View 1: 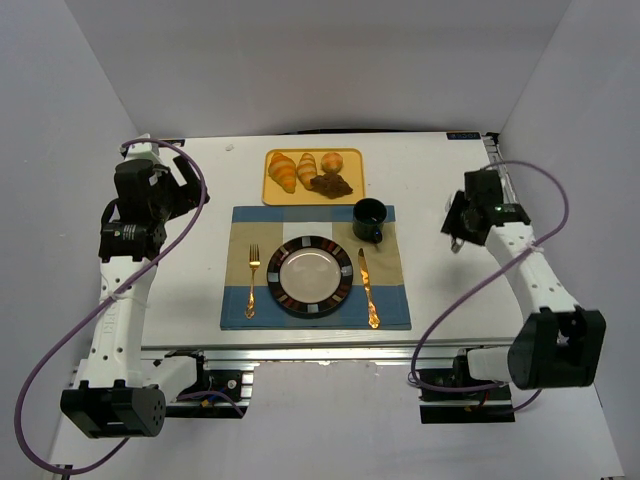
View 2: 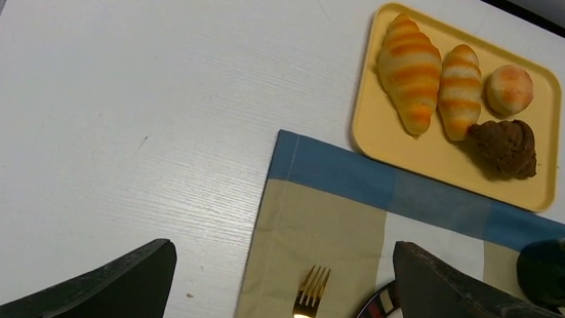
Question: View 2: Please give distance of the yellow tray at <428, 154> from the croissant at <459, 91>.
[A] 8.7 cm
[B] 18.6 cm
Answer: A

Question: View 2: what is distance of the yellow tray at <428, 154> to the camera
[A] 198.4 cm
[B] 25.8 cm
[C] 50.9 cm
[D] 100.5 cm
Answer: C

